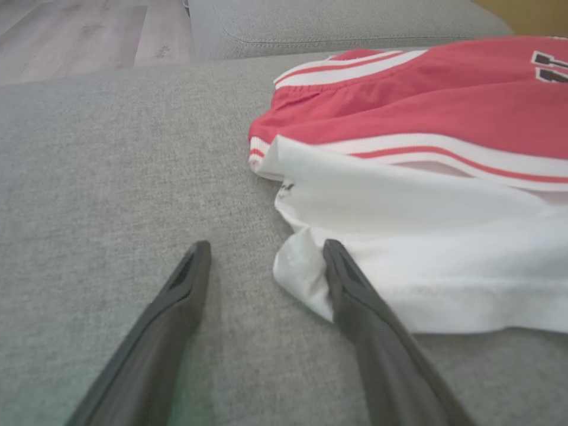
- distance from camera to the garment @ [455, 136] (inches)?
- 5.0 inches
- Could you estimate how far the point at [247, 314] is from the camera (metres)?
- 0.088 metres
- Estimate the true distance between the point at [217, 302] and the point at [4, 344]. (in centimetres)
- 6.4 centimetres
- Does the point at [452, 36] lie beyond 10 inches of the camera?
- yes
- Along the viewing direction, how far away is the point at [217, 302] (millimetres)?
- 89 millimetres
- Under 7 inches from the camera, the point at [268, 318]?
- yes
